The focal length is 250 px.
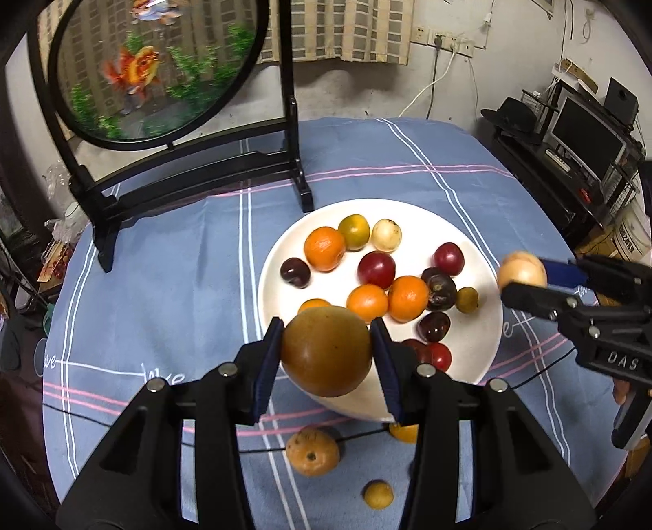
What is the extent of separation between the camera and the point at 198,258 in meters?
0.290

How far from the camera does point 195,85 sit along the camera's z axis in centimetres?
21.9

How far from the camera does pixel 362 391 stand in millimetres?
197

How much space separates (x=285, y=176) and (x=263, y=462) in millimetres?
393

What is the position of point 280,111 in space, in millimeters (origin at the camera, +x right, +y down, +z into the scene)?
(-182, -591, 870)

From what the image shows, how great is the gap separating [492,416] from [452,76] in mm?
1241

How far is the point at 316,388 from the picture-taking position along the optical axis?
0.333 feet

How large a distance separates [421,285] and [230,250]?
22.7cm

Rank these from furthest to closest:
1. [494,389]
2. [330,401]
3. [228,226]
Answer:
[228,226]
[330,401]
[494,389]

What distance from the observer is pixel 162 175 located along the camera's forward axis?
0.395 m

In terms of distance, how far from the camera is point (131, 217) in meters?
0.321

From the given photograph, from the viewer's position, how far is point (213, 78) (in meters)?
0.222

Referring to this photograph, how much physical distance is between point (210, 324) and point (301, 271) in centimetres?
11.5

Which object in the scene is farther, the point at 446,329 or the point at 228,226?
the point at 228,226

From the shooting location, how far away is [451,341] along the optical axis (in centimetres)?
22.6

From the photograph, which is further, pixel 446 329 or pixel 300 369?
pixel 446 329

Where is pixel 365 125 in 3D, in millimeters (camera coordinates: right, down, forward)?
(84, -279, 469)

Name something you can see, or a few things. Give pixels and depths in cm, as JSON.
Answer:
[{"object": "white plate", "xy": [476, 339], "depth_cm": 21.5}, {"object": "brown-green round fruit", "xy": [326, 350], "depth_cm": 10.0}, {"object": "blue striped cloth", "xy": [183, 252], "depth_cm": 29.6}]
